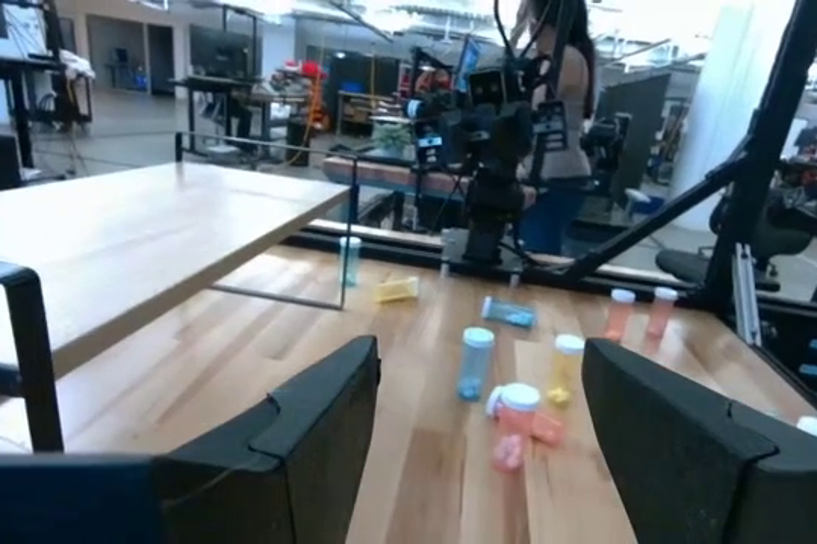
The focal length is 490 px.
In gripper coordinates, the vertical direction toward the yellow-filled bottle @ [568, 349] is down.
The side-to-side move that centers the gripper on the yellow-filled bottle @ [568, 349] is 3.8 inches to the right.
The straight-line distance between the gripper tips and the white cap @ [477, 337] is 12.4 inches.
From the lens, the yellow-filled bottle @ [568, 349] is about 16.9 inches away.
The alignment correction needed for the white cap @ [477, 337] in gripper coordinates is 0.6 inches to the right and 5.4 inches down.
